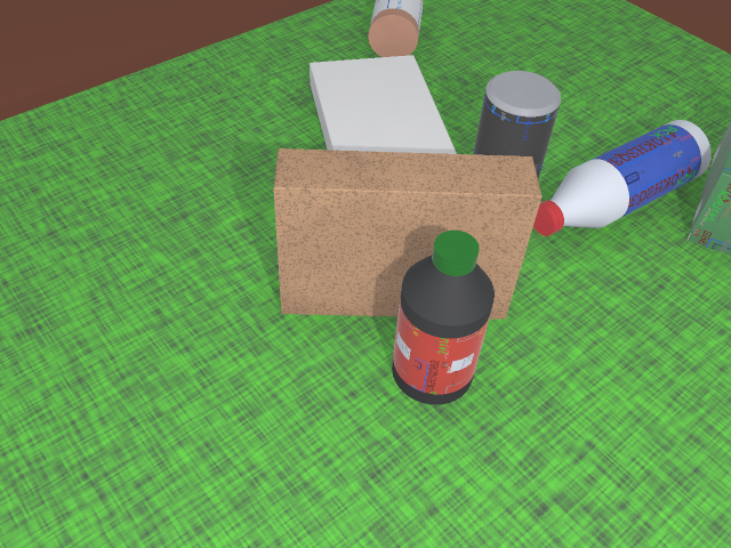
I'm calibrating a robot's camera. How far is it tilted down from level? 48 deg
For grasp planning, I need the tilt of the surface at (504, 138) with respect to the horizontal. 90 deg
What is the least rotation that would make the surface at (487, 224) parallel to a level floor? 90 deg
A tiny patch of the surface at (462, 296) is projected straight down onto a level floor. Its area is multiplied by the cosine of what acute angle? 55 deg
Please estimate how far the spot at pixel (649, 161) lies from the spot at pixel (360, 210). 314mm
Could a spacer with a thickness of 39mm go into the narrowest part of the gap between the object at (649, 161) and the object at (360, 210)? yes
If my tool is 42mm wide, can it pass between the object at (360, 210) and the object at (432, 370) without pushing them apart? no
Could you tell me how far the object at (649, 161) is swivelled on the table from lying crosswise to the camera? 34 deg
